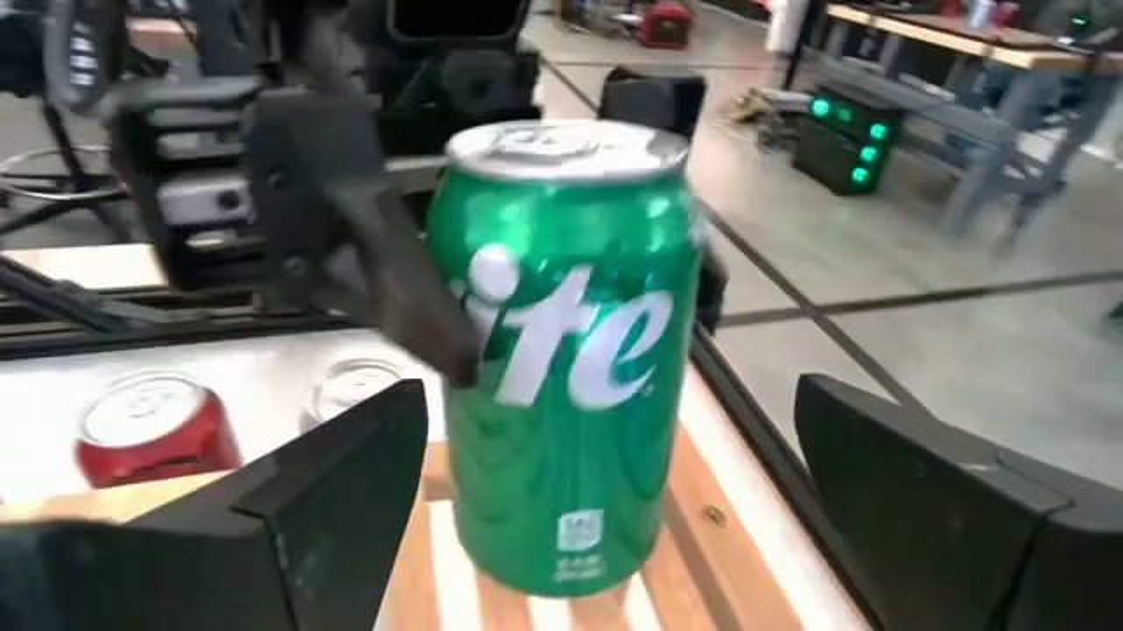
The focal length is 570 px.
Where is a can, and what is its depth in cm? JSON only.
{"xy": [565, 347], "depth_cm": 11.7}
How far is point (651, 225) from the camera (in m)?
0.110
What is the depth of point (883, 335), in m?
2.089
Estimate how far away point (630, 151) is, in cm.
11.6
